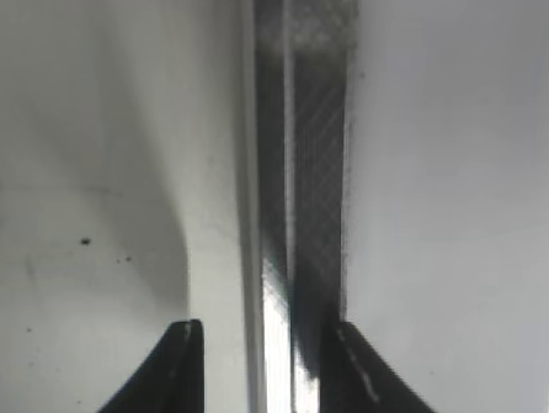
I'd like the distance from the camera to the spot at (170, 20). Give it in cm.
9.9

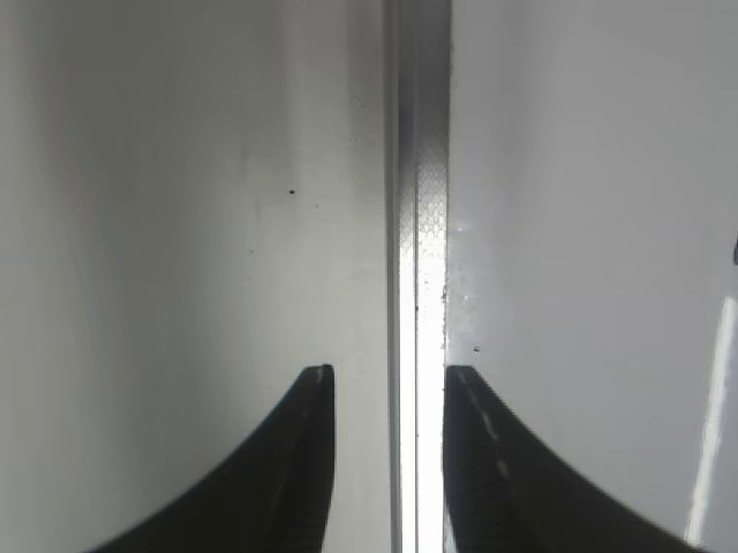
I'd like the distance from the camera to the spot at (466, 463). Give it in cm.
9.7

